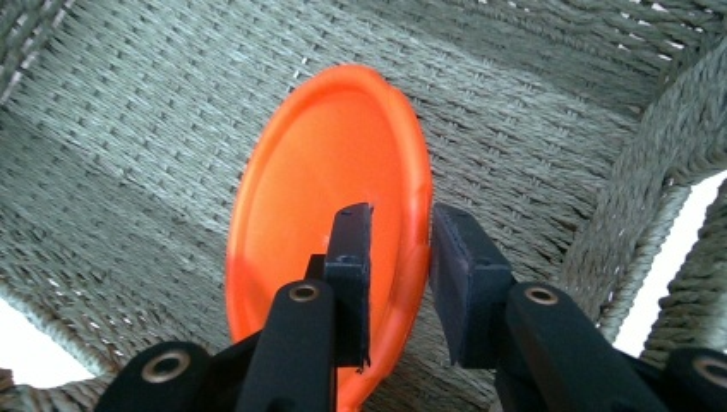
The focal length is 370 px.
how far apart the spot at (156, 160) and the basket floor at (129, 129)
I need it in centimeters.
3.2 cm

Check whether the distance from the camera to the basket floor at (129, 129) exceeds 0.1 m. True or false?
True

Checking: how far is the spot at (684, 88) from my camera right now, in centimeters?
15.9 cm

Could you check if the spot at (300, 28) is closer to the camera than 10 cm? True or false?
False

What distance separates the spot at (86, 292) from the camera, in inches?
7.8 in

